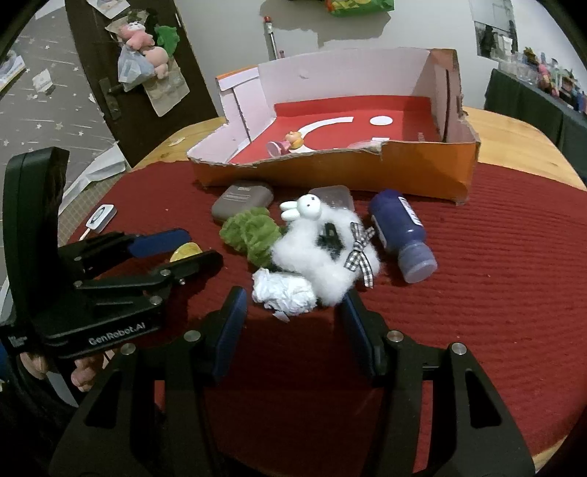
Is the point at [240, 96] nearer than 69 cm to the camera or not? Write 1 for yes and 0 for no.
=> 1
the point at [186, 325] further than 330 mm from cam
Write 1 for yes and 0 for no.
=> 0
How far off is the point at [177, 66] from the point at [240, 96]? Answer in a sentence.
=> The actual distance between the point at [240, 96] and the point at [177, 66] is close to 130.1 cm.
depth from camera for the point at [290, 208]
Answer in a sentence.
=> From the viewpoint of this photo, the point at [290, 208] is 12.5 cm away.
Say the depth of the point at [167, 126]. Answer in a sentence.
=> The camera is separated from the point at [167, 126] by 112.1 cm.
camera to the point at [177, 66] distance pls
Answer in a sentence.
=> Measured from the camera, the point at [177, 66] is 100.6 cm away.
